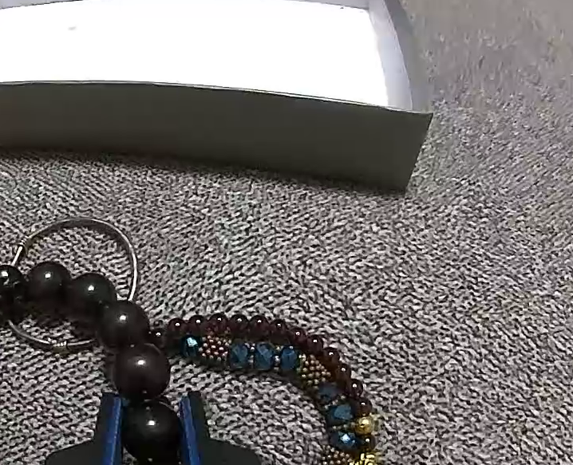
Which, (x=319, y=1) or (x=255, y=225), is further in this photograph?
(x=319, y=1)

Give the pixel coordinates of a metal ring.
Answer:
[131, 255]

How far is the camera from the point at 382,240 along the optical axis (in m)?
0.165

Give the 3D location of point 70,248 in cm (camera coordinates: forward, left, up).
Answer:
(15.0, 7.0, -0.5)

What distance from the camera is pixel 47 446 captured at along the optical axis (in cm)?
11.3

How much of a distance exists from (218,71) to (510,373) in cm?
18.9

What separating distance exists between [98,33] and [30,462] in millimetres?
250

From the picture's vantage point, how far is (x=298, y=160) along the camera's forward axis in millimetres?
180

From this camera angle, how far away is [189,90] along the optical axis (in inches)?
6.35

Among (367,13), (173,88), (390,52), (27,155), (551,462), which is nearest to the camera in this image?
(551,462)

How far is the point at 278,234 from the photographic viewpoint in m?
0.161

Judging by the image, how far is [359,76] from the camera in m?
0.245

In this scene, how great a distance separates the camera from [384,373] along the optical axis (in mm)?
136

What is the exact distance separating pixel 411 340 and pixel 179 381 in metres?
0.069

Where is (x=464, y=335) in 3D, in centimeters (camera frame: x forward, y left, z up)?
(14.5, -5.7, -3.0)

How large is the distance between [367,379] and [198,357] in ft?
0.160

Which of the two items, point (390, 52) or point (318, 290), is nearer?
point (318, 290)

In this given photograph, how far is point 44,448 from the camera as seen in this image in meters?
0.113
